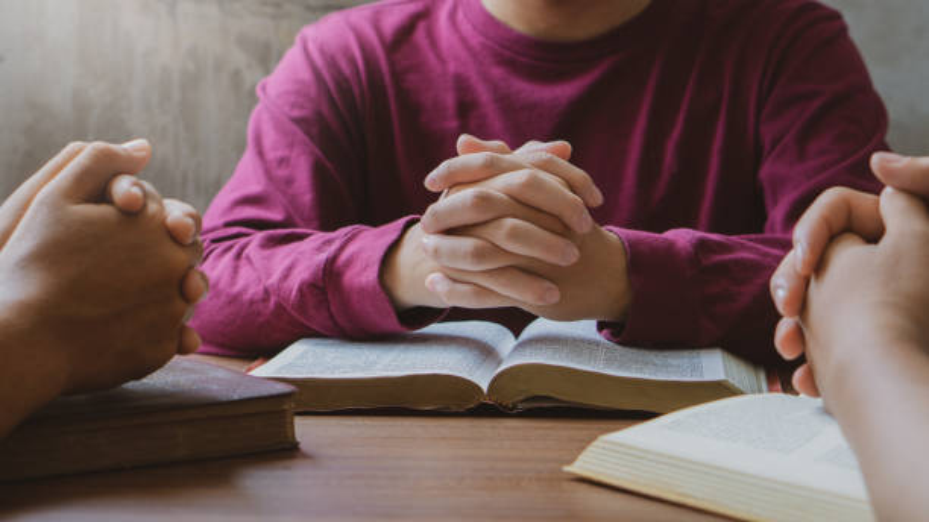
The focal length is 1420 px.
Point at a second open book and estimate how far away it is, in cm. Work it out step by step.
Position in the image: (507, 369)
Edge pixels: (257, 369), (762, 374)
Span in pixels = √((762 - 257)² + (374 - 369)²) = 505 px
Real span ≈ 29.0 cm
Depth = focal length · real span / span in pixels = 1420 · 29.0 / 505 = 81.5 cm
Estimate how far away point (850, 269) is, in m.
0.70
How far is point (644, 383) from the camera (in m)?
0.80
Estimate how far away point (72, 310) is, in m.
0.71
